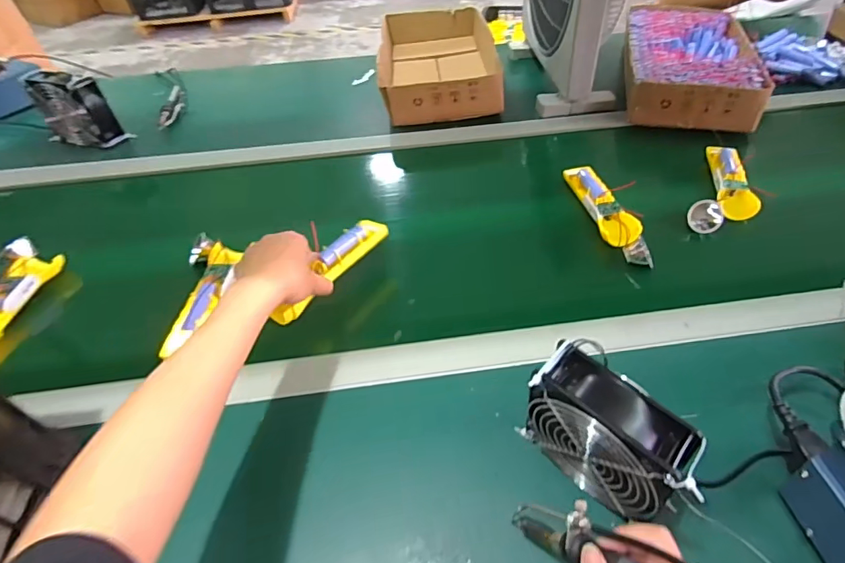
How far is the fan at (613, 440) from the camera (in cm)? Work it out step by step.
Edge pixels: (542, 365), (704, 502)
True size ≈ 17.3 cm
Size in the image = sqrt((704 - 542)^2 + (502 - 365)^2) = 212 px
Focal length ≈ 470 px
Depth = focal length * true size / size in the image = 470 * 17.3 / 212 = 38.4 cm
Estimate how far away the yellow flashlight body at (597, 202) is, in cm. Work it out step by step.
Edge pixels: (565, 169), (634, 244)
True size ≈ 14.8 cm
Size in the image = sqrt((634 - 565)^2 + (244 - 169)^2) = 102 px
Depth = focal length * true size / size in the image = 470 * 14.8 / 102 = 68.2 cm
